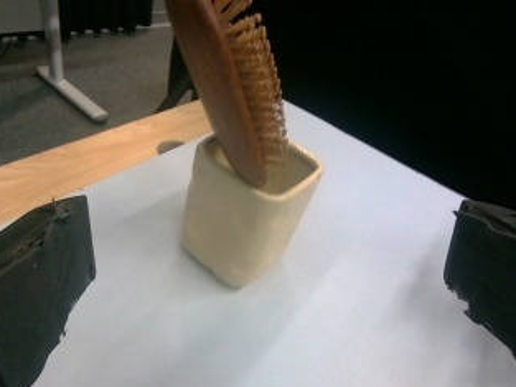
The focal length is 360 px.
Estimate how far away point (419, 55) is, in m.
0.984
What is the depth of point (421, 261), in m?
0.395
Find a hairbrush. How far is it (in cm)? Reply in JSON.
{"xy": [220, 37], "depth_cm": 16.6}
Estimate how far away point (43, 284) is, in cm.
7.0
